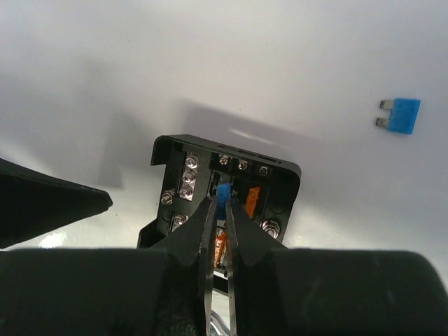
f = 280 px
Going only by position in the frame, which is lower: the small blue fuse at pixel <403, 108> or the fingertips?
In the frame, the fingertips appear lower than the small blue fuse at pixel <403, 108>.
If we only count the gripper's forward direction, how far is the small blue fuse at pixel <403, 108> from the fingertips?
1.6 inches from the fingertips.
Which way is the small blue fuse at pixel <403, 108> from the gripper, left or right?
That's right.
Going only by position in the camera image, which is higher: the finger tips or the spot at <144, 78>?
The spot at <144, 78> is higher in the camera image.
